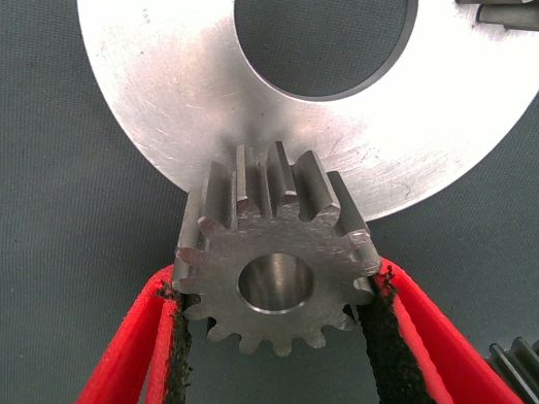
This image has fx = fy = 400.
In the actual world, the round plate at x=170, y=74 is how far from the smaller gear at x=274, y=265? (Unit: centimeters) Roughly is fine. The distance separating the round plate at x=170, y=74 and the smaller gear at x=274, y=265 is roughly 6 centimeters.
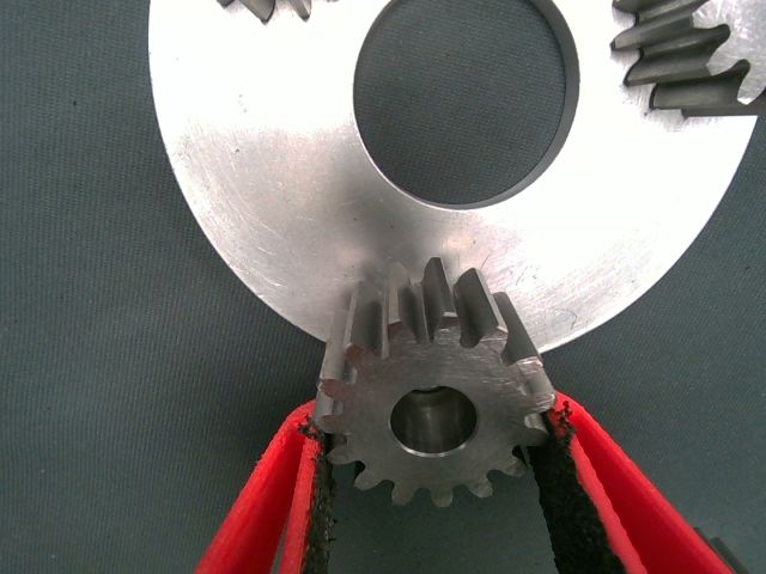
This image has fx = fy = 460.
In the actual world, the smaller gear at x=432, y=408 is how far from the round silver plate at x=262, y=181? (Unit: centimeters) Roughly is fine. The distance separating the smaller gear at x=432, y=408 and the round silver plate at x=262, y=181 is roughly 6 centimeters.
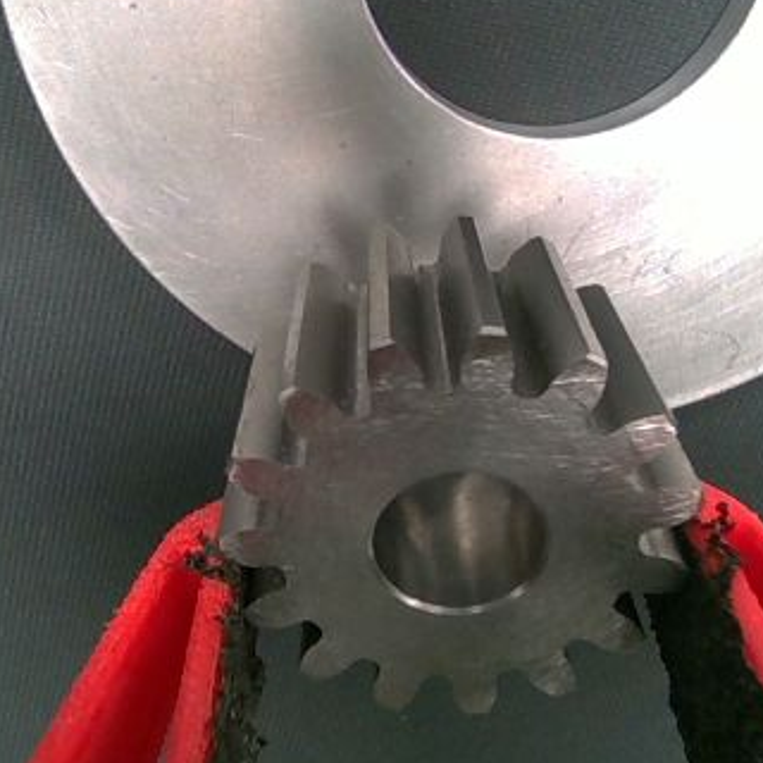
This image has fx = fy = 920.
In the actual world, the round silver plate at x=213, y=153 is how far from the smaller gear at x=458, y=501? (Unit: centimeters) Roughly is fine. The distance separating the round silver plate at x=213, y=153 and the smaller gear at x=458, y=501 is roughly 6 centimeters.
